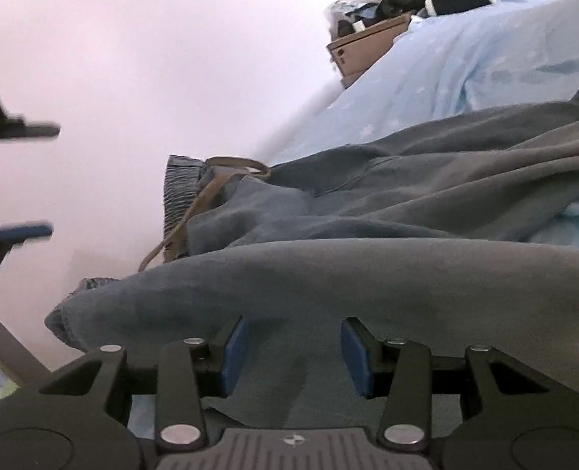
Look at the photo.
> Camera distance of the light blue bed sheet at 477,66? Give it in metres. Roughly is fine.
0.57 metres
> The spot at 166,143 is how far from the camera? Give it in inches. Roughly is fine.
40 inches
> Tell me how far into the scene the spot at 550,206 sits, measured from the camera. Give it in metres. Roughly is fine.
0.22 metres
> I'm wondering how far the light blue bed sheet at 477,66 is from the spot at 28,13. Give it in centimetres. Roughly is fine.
104 centimetres
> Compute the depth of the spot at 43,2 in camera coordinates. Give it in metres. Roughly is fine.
0.71 metres
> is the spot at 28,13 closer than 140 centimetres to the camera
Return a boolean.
true
